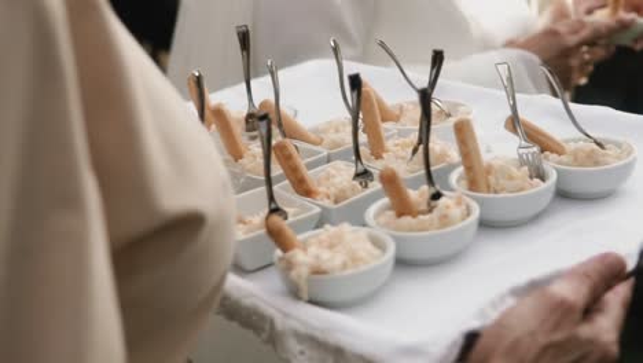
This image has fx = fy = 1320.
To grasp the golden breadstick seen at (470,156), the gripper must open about 17 mm.
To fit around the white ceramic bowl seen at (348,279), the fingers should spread 86 mm.
